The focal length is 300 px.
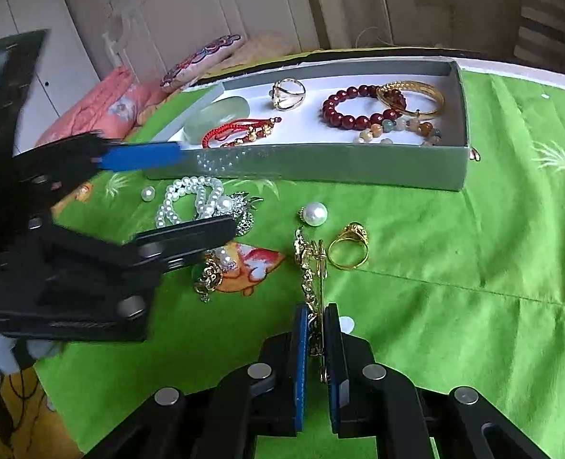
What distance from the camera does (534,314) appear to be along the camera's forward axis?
0.294ft

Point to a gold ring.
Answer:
(350,244)

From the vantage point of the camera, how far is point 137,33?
1.287m

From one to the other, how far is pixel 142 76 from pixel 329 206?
192.2cm

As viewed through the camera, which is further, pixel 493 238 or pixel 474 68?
pixel 474 68

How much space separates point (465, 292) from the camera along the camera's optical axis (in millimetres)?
111

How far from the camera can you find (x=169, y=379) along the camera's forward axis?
0.429 feet

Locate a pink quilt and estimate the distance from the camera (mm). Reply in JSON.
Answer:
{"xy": [105, 110], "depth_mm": 989}

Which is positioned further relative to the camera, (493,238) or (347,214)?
(347,214)

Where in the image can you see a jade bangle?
(218,110)

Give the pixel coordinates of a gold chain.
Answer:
(309, 261)

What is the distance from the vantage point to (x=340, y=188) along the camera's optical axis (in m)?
0.185

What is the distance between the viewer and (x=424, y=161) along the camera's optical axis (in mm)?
147

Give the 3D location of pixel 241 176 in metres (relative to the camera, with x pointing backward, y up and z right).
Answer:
(-0.224, 0.041, -0.032)

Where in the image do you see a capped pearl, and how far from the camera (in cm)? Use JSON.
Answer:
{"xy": [314, 213], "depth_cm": 16.3}

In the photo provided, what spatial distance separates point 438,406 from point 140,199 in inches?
11.34

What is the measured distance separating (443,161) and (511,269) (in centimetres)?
6.9

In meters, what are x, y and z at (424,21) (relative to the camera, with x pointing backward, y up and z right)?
(-0.744, 0.735, 0.463)

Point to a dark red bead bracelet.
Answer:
(353,108)

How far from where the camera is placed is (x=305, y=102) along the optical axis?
293 mm

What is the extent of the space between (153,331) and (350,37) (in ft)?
3.728

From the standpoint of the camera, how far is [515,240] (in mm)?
117

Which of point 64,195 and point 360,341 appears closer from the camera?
point 360,341
